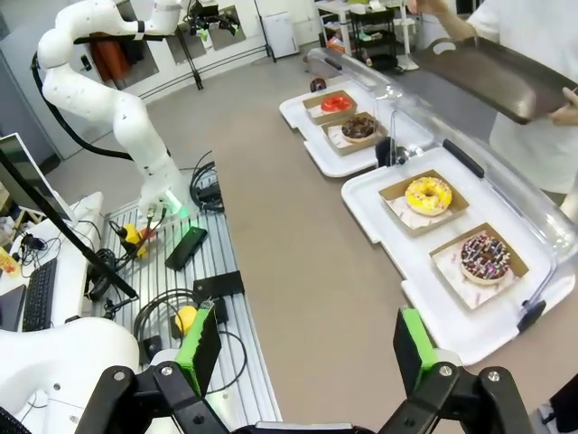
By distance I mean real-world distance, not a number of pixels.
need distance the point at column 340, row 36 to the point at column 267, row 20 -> About 108 centimeters
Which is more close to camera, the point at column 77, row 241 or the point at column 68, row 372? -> The point at column 68, row 372
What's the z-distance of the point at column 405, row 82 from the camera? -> About 282 centimeters
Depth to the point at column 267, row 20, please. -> About 349 centimeters
